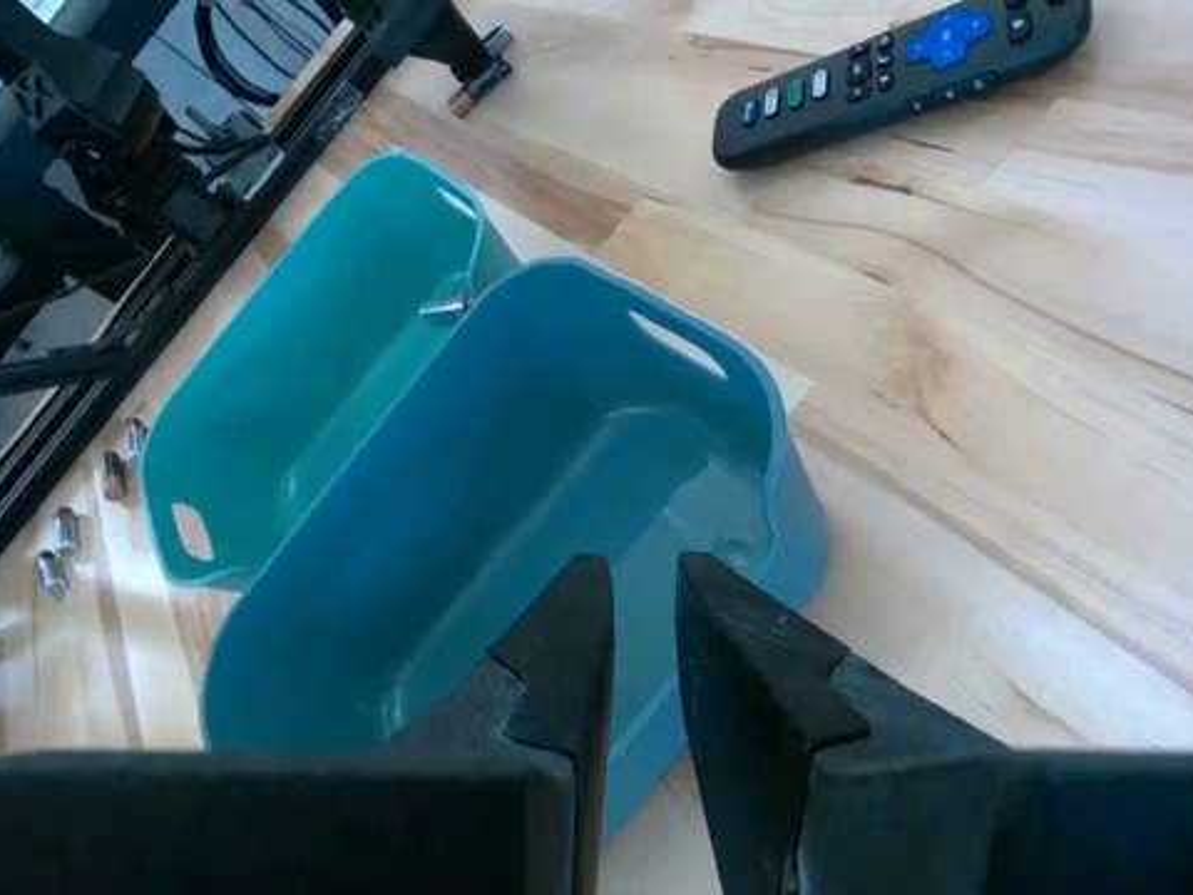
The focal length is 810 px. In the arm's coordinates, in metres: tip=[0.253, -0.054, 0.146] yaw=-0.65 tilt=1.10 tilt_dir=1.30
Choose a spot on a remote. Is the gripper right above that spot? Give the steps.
Remote: at (987, 41)
Where the gripper would land: (944, 799)
Offset right in the picture ≈ 0.086 m
Offset up in the picture ≈ 0.239 m
Picture right, in the arm's axes = (cos(yaw), sin(yaw)) = (cos(-0.65), sin(-0.65)) = (0.796, -0.605)
Picture up, in the arm's axes = (-sin(yaw), cos(yaw)) = (0.605, 0.796)
Move = offset right * picture right + offset up * picture up = 0.086 * (0.796, -0.605) + 0.239 * (0.605, 0.796) = (0.213, 0.138) m
Goal = tip + move = (0.253, -0.054) + (0.213, 0.138) = (0.466, 0.084) m
Length of the move = sqrt(0.213^2 + 0.138^2) = 0.254 m
Lined up (within 0.02 m)? 0.254 >= 0.02, so no
